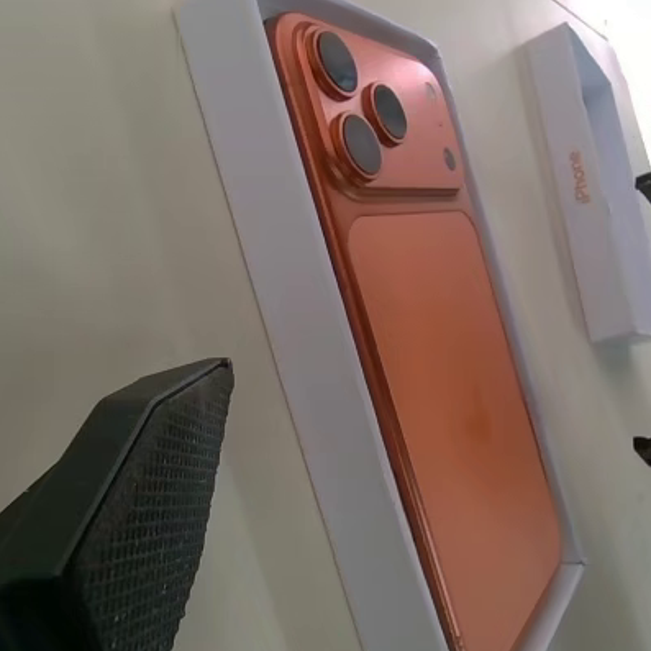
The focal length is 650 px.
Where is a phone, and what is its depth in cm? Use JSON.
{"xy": [377, 140], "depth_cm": 16.8}
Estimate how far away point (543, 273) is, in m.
0.330
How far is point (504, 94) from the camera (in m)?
0.344
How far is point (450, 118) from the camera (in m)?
0.222
